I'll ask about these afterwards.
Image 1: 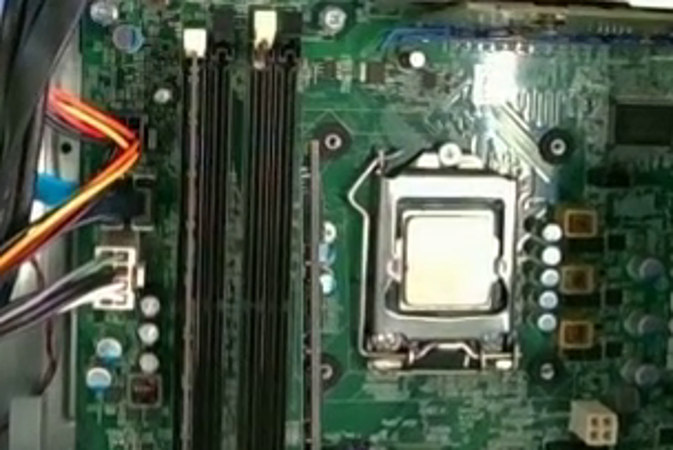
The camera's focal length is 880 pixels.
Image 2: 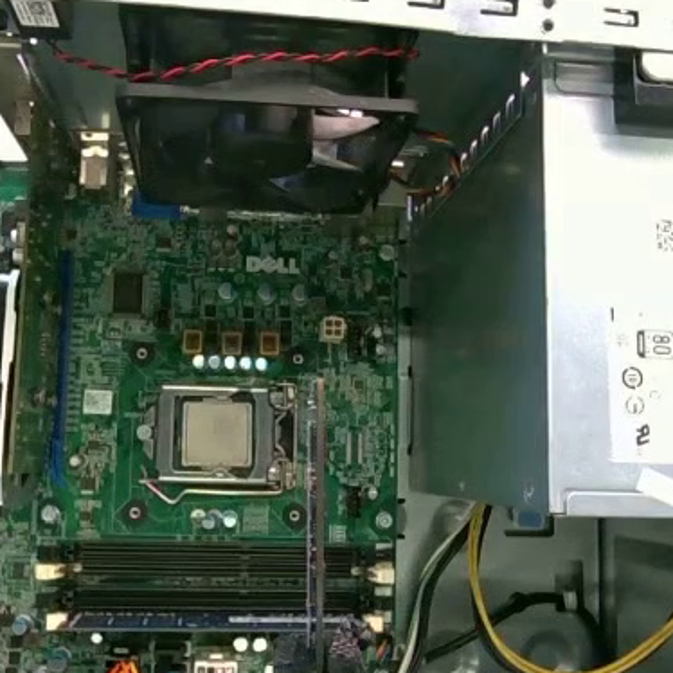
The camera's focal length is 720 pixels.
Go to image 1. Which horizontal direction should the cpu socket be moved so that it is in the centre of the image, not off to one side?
left

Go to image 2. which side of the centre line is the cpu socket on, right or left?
left

